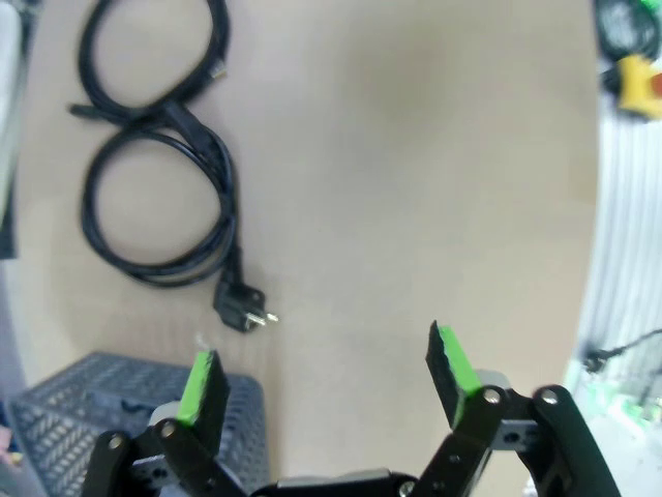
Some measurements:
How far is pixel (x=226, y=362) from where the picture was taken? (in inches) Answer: That's 12.8 inches.
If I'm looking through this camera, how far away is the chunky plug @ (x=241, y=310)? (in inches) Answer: Roughly 11.2 inches from the viewpoint.
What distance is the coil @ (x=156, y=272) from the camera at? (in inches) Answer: Roughly 11.6 inches.
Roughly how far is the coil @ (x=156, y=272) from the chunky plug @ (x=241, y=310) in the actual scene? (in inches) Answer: Just about 3.3 inches.
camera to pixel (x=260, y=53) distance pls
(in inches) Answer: Pixel (x=260, y=53) sits about 10.9 inches away.
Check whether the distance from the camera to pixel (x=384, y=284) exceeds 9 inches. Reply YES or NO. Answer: YES
